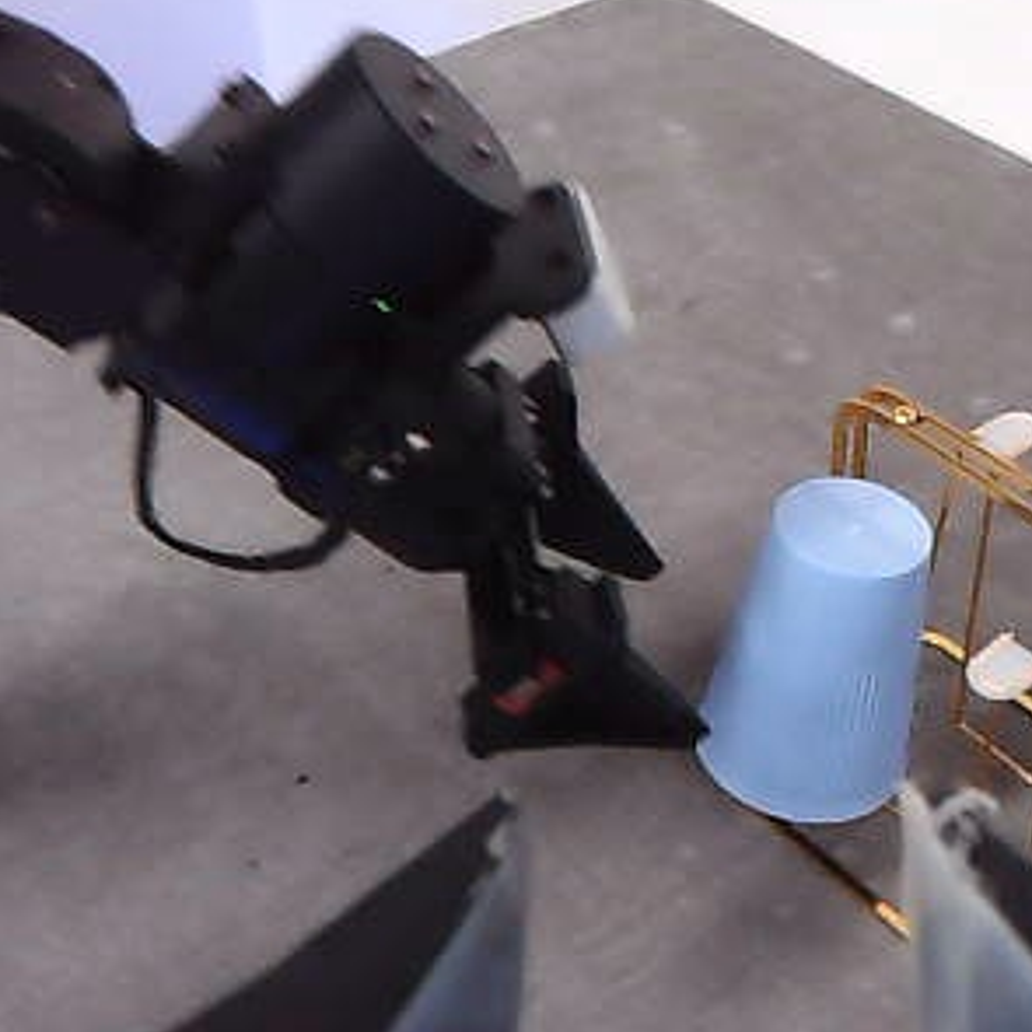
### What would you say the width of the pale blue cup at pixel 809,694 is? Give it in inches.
2.6

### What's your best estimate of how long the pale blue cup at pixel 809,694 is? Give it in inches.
5.0

